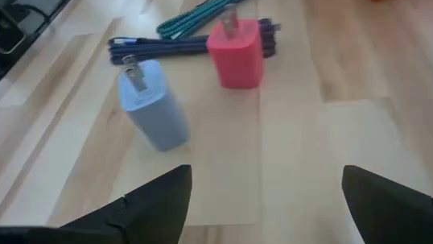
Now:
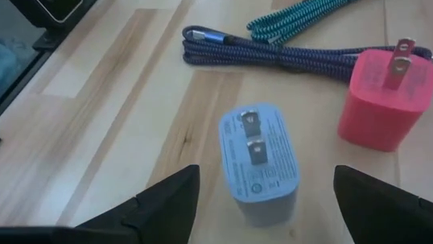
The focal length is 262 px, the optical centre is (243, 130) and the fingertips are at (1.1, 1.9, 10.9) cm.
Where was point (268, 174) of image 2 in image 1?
[147, 94]
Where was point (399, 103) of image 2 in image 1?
[237, 44]
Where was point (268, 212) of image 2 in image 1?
[157, 125]
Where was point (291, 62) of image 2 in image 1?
[188, 47]
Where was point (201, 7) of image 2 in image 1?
[125, 27]
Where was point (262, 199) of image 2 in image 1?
[142, 105]
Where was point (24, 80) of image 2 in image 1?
out of view
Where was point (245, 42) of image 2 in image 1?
[154, 39]
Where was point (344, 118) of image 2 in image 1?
[217, 70]
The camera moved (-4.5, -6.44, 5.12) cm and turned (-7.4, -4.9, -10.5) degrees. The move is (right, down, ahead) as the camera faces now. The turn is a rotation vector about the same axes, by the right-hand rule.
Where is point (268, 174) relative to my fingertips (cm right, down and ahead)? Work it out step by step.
Same point in image 1: (147, 94)
Lens distortion: small
Corrected for the turn = (147, 94) rotated by (7.4, 4.9, 10.5) degrees = (180, 45)
Shift in y = 45 - 174 = -129 px
Pixels from centre = 45 - 130 = -85 px
Depth = (focal length * move down - pixels from centre * move ahead) / shift = (262 * (-6.44) - (-85) * 5.12) / (-129) = (-1687.28 - (-435.2)) / (-129) = -1252.08 / (-129) = 9.7 cm
Right of the camera = (x - centre x) * depth / focal length = (268 - 243) * 9.7 / 262 = 0.9 cm
Down from the camera = (y - centre y) * depth / focal length = (174 - 130) * 9.7 / 262 = 1.6 cm
From the fingertips = (right, down, depth) - fingertips = (0.9, 1.6, 9.7) - (1.1, 1.9, 10.9) = (-0.2, -0.3, -1.2) cm
If I closed now, would that point be between the fingertips? yes
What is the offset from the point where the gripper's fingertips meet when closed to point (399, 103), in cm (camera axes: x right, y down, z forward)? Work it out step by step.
Same point in image 1: (237, 44)
Lens distortion: small
Corrected for the turn = (237, 44) rotated by (7.4, 4.9, 10.5) degrees = (280, 7)
Shift in x = 280 - 399 = -119 px
Pixels from centre = 280 - 243 = 37 px
Depth = (focal length * move right - pixels from centre * move ahead) / shift = (262 * (-4.5) - 37 * 5.12) / (-119) = (-1179 - 189.44) / (-119) = -1368.44 / (-119) = 11.5 cm
Right of the camera = (x - centre x) * depth / focal length = (399 - 243) * 11.5 / 262 = 6.8 cm
Down from the camera = (y - centre y) * depth / focal length = (103 - 130) * 11.5 / 262 = -1.2 cm
From the fingertips = (right, down, depth) - fingertips = (6.8, -1.2, 11.5) - (1.1, 1.9, 10.9) = (5.7, -3.1, 0.6) cm
If I closed now, would that point be between the fingertips? no
